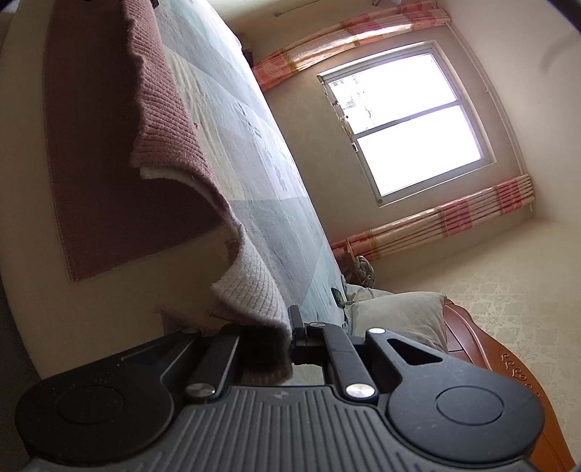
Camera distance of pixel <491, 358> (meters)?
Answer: 0.775
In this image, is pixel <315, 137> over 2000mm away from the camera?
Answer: yep
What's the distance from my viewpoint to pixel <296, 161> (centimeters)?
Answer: 249.3
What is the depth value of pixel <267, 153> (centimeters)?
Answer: 81.8
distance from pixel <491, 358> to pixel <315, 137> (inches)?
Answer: 90.3
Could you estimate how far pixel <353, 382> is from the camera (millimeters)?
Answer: 62
